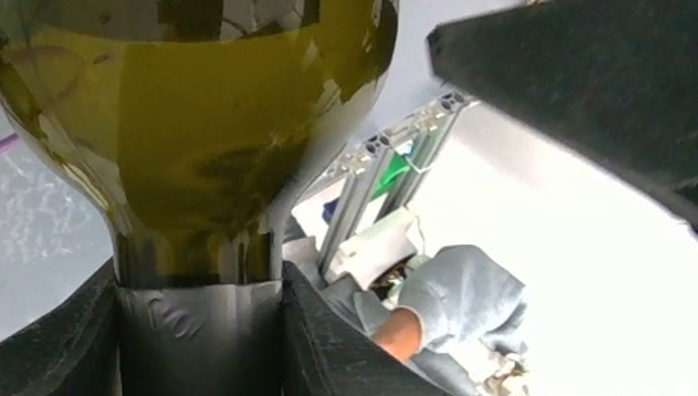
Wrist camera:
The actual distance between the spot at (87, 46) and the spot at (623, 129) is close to 12.8 cm.
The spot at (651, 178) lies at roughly 16.5 cm from the camera.
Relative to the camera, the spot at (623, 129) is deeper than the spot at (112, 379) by 6.0 cm.
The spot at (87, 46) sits 8.4 cm from the camera.
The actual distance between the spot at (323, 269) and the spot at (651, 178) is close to 98.5 cm.
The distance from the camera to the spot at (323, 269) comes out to 113.5 cm.
